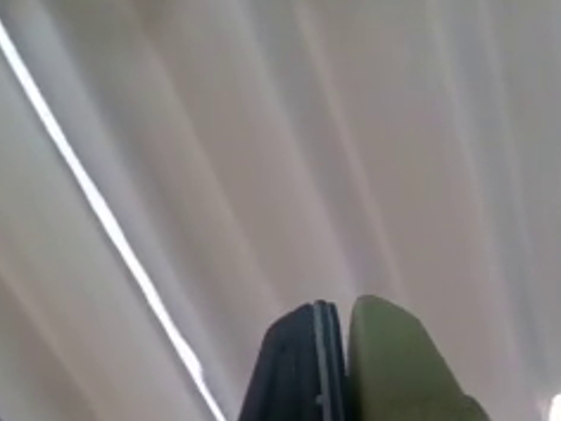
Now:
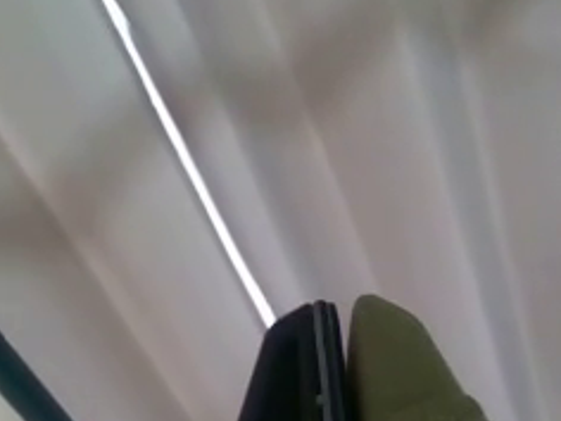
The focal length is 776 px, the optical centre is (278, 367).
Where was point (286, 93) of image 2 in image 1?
[116, 8]
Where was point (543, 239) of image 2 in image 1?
[395, 174]
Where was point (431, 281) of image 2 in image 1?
[288, 214]
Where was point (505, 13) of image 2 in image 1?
out of view
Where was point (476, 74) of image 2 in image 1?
out of view
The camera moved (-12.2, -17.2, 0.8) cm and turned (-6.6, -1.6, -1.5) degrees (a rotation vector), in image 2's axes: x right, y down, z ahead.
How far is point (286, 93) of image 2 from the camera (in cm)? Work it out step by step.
Match in image 1: (116, 8)
Lens distortion: small
Without the rotation = (116, 8) rotated by (6.6, 1.6, 1.5) degrees = (140, -109)
Shift in y = -109 - 93 = -202 px
Pixels from centre = -109 - 367 = -476 px
Depth = (focal length * move down - pixels from centre * move ahead) / shift = (776 * (-17.2) - (-476) * 0.8) / (-202) = (-13347.2 - (-380.8)) / (-202) = -12966.4 / (-202) = 64.2 cm
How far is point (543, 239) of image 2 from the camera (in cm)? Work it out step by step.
Match in image 1: (395, 174)
Lens distortion: small
Without the rotation = (395, 174) rotated by (6.6, 1.6, 1.5) degrees = (428, 78)
Shift in y = 78 - 239 = -161 px
Pixels from centre = 78 - 367 = -289 px
Depth = (focal length * move down - pixels from centre * move ahead) / shift = (776 * (-17.2) - (-289) * 0.8) / (-161) = (-13347.2 - (-231.2)) / (-161) = -13116 / (-161) = 81.5 cm
